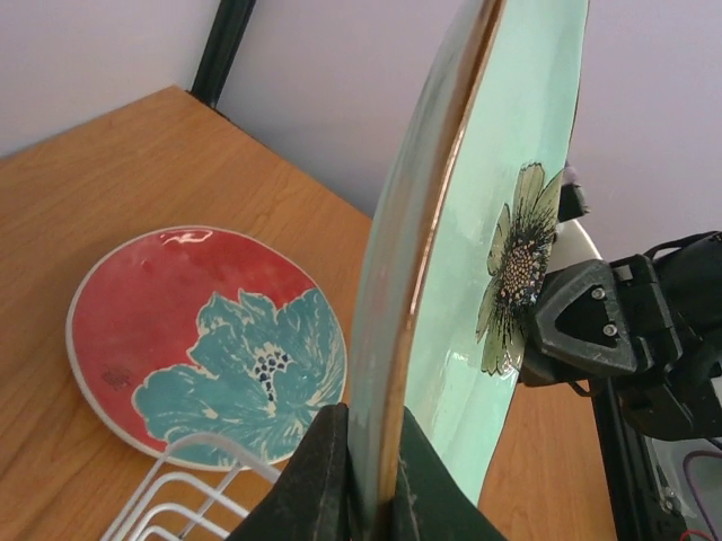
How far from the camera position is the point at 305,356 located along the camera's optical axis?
388 mm

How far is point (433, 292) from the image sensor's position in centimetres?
14.3

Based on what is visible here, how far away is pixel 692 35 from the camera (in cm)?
45.5

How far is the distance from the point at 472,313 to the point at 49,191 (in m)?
0.377

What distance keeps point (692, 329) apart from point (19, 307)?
46.9 centimetres

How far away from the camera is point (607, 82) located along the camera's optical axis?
499 millimetres

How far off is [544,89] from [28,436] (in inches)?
12.87

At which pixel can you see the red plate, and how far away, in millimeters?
[170, 327], 342 millimeters

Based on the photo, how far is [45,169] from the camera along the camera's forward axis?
1.255 feet

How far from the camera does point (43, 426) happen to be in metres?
0.268

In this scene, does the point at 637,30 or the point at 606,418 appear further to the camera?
the point at 606,418

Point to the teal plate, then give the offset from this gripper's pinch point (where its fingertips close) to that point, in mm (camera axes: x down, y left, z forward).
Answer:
[496,135], offset (-79, -44, 49)

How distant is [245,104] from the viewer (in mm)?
633

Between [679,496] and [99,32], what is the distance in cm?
83.7

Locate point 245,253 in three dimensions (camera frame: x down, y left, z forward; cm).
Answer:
(-1.8, 10.6, 41.7)

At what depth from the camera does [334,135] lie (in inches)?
24.43

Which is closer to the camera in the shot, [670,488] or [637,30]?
[637,30]

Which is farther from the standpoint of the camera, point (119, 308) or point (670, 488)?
point (670, 488)

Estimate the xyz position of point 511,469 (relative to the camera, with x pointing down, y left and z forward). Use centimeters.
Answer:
(20.4, -15.9, 45.2)
